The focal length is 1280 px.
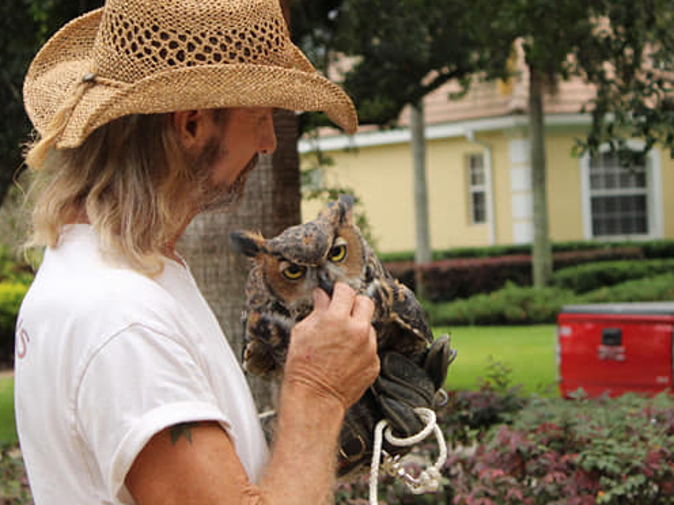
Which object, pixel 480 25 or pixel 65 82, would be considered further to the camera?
pixel 480 25

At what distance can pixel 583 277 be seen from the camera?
2574 centimetres

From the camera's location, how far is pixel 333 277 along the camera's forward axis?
195 centimetres

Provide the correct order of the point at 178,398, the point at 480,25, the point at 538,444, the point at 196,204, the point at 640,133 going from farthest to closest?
the point at 480,25, the point at 640,133, the point at 538,444, the point at 196,204, the point at 178,398

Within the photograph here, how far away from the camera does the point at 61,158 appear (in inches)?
77.0

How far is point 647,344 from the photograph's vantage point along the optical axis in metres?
8.58

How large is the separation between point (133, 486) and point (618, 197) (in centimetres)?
2899

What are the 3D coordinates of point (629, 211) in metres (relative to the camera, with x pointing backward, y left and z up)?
(-29.81, -6.86, 0.97)

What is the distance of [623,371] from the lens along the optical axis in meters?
8.77

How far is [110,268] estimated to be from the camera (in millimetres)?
1774

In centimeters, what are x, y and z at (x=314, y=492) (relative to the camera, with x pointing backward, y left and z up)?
(-174, 3, -33)

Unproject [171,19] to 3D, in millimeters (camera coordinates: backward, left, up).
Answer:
(-1906, 243, 342)

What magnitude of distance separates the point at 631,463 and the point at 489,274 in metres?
23.2

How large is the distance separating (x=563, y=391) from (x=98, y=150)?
7.71 metres

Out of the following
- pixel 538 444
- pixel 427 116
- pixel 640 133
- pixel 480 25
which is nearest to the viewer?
pixel 538 444

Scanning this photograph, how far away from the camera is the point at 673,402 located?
5.55 metres

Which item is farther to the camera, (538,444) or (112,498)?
(538,444)

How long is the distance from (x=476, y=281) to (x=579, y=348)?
1866 cm

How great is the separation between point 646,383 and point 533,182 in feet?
56.3

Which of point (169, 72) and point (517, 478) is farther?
point (517, 478)

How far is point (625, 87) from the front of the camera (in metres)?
7.94

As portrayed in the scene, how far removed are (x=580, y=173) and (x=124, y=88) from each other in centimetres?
2834

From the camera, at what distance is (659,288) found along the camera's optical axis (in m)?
22.6
